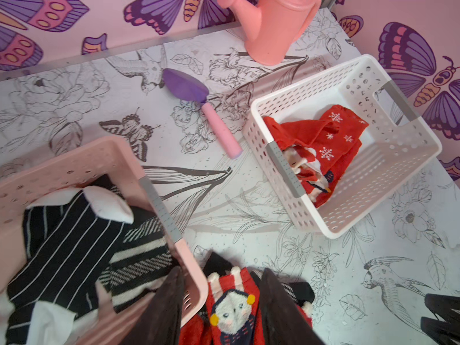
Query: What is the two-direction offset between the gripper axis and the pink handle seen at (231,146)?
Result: right: 14 millimeters / down: 27 millimeters
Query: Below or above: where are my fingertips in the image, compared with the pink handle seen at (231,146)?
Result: below
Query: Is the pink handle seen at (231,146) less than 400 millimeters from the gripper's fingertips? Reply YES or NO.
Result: YES
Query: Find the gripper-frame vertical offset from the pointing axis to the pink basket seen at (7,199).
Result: down: 35 millimeters
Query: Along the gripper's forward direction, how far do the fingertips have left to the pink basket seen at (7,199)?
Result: 113 millimeters
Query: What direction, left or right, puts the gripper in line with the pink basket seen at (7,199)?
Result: left
